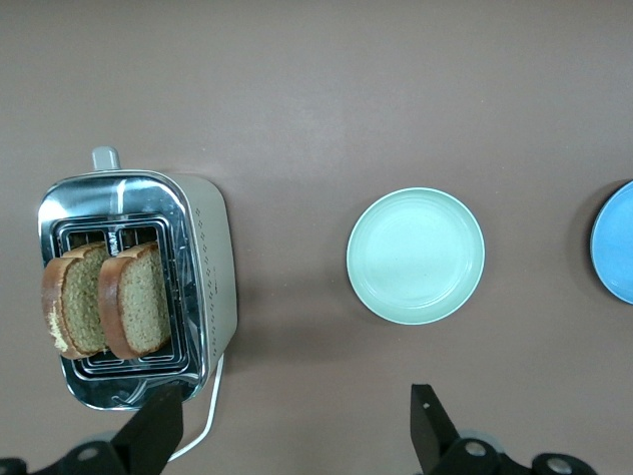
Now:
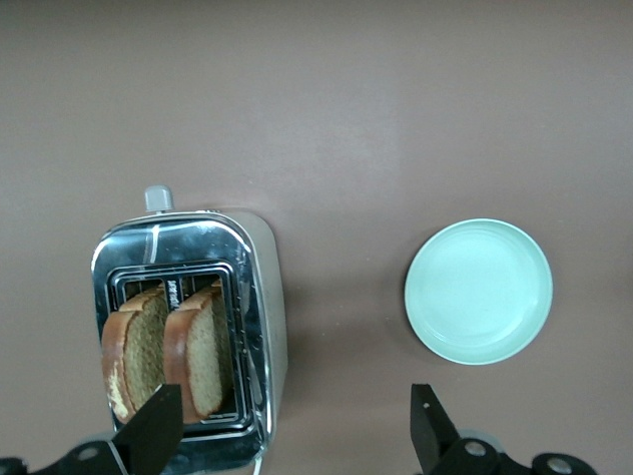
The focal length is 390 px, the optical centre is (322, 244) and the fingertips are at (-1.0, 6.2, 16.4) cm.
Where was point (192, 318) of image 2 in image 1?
[126, 264]
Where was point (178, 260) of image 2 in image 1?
[118, 213]
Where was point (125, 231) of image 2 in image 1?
[69, 186]
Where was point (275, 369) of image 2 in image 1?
[213, 317]
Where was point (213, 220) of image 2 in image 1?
[151, 178]
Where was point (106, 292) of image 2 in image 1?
[51, 241]
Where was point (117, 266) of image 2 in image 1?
[61, 217]
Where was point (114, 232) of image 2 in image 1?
[59, 186]
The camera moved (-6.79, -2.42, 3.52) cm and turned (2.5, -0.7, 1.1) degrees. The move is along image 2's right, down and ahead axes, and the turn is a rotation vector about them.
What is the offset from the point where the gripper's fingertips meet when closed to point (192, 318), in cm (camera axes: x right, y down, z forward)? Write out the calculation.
Same point in image 1: (126, 264)
Lens distortion: small
With the camera's turn undone = (126, 264) rotated by (-2.5, 0.7, -1.1) degrees = (132, 285)
Parallax in x = 132 - 192 = -60 px
Pixels from centre = 132 - 322 = -190 px
Depth = (focal length × move right - pixels from centre × move ahead) / parallax = (390 × (-6.79) - (-190) × 3.52) / (-60) = (-2648.1 - (-668.8)) / (-60) = -1979.3 / (-60) = 33.0 cm
Right of the camera = (x - centre x) × depth / focal length = (192 - 322) × 33.0 / 390 = -11.0 cm
Down from the camera = (y - centre y) × depth / focal length = (318 - 244) × 33.0 / 390 = 6.3 cm
From the fingertips = (right, down, depth) - fingertips = (-11.0, 6.3, 33.0) - (-1.0, 6.2, 16.4) = (-10.0, 0.1, 16.6) cm
Would the fingertips close on that exact spot? no
